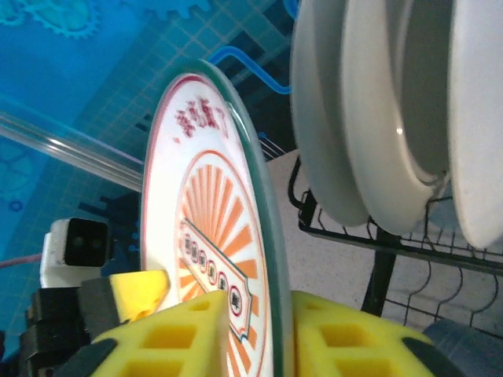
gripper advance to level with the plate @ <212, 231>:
6.5 cm
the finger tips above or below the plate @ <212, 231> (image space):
below
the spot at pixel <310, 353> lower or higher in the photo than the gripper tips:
lower
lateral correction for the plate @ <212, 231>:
left
